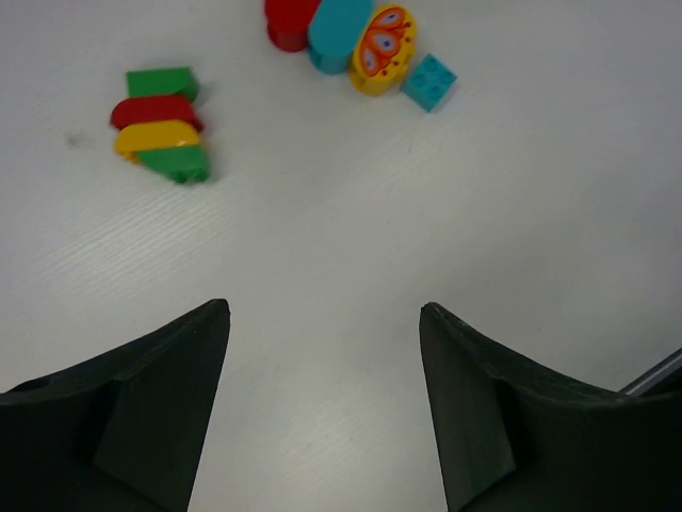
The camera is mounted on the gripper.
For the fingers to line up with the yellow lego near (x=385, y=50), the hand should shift 4 centimetres right.
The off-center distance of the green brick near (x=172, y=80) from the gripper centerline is 12 centimetres left.
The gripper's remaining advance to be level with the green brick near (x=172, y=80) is 21 centimetres.
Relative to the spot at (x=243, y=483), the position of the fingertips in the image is higher.
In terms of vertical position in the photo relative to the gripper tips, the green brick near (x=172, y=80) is further up.
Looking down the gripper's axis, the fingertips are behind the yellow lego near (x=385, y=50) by 25 centimetres.
